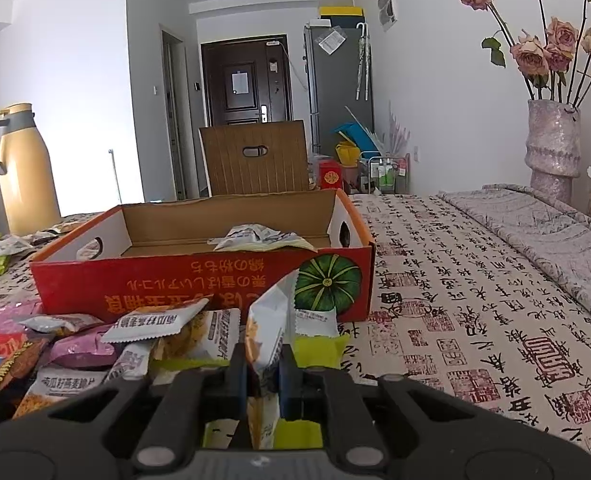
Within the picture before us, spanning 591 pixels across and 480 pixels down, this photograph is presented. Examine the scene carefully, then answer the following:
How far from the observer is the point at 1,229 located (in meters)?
2.844

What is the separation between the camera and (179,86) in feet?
12.506

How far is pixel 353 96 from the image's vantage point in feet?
9.729

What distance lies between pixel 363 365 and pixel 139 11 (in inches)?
135.90

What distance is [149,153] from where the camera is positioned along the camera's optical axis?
293.5cm

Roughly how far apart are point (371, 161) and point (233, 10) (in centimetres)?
348.0

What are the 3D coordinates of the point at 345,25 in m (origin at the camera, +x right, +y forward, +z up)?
(0.494, 2.793, 1.958)

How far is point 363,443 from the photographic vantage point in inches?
2.27

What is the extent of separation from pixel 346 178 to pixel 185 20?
328.0 cm

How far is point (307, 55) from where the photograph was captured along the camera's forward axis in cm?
288.0

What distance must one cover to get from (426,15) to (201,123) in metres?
3.555

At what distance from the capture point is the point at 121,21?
2.284 metres

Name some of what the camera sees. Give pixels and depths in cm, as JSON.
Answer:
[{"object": "white-orange packet", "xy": [268, 330], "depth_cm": 11.4}]

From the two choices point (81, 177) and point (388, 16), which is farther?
point (81, 177)

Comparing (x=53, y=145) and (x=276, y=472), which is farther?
(x=53, y=145)

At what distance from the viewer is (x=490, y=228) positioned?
1.719 ft

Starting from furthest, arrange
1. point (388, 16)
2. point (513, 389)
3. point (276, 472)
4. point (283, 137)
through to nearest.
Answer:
point (388, 16) → point (283, 137) → point (513, 389) → point (276, 472)

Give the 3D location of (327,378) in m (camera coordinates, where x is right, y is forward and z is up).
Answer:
(0.009, 0.087, -0.036)
